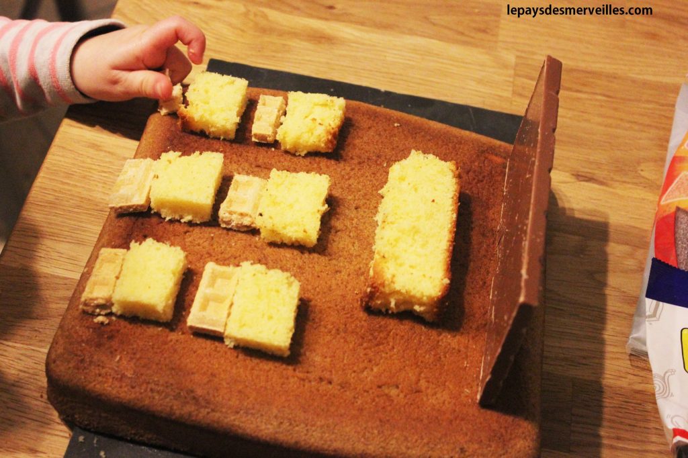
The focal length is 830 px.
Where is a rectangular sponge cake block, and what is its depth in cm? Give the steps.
Position in the image: (414, 236)
Edges: (402, 310), (428, 154)
Size in pixels = sqrt((428 - 402)^2 + (310 - 154)^2) = 158 px
Physical size ≈ 9.0 cm
Depth = focal length * physical size / size in pixels = 830 * 9.0 / 158 = 47.3 cm
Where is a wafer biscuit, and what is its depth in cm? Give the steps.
Position in the image: (213, 299)
Edges: (202, 333), (224, 265)
Size in pixels = sqrt((224 - 202)^2 + (333 - 265)^2) = 71 px
Physical size ≈ 3.9 cm
Depth = focal length * physical size / size in pixels = 830 * 3.9 / 71 = 45.6 cm
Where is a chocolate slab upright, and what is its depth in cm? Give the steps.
Position in the image: (523, 234)
Edges: (492, 402), (550, 58)
Size in pixels = sqrt((550 - 492)^2 + (402 - 58)^2) = 349 px
Physical size ≈ 18.2 cm
Depth = focal length * physical size / size in pixels = 830 * 18.2 / 349 = 43.3 cm
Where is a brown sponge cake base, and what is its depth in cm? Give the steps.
Position in the image: (332, 334)
Edges: (50, 364), (538, 319)
Size in pixels = sqrt((538 - 50)^2 + (364 - 319)^2) = 490 px
Physical size ≈ 27.0 cm
Depth = focal length * physical size / size in pixels = 830 * 27.0 / 490 = 45.7 cm
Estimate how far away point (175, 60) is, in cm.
55.9
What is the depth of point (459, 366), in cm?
45.6
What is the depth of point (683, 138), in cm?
59.4
